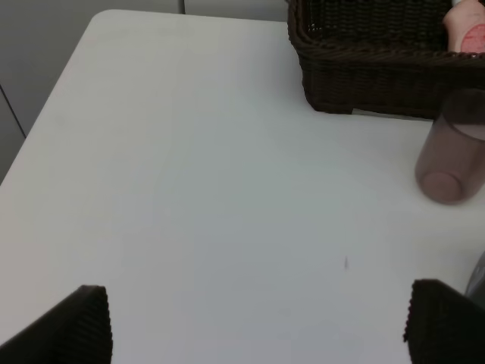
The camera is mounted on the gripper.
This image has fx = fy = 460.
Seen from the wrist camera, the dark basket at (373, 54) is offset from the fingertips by 4.8 in right.
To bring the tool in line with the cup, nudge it right.
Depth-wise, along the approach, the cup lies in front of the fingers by 11.4 in.
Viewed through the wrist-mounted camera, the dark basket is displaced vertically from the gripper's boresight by 0.6 in up.
